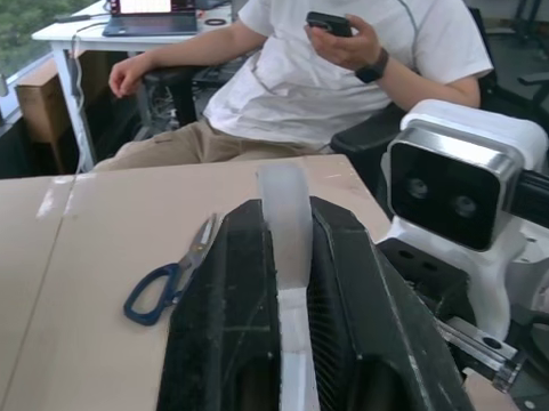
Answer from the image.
> Camera distance of the point at (154, 64)? Reply in plain English.
About 1070 millimetres.
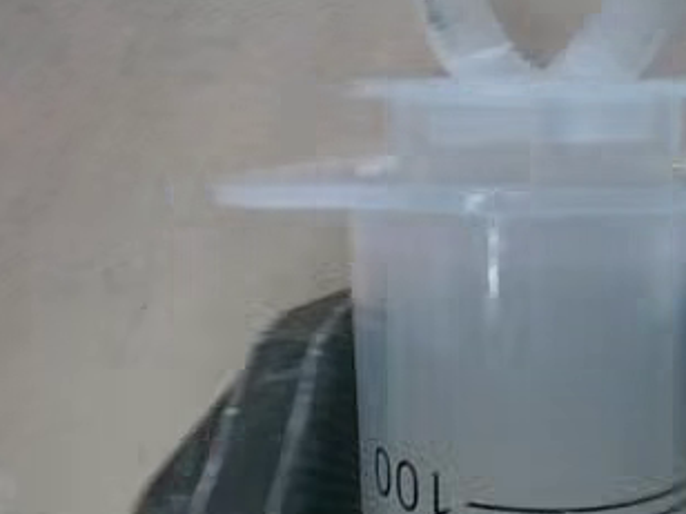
> Camera distance of the point at (214, 38)? Reply in plain English.
About 109 millimetres.
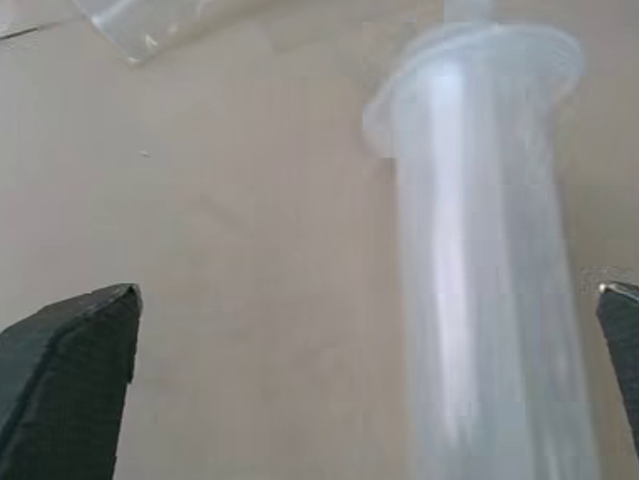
> Camera distance of the point at (78, 326)? Reply in plain English.
About 76 millimetres.
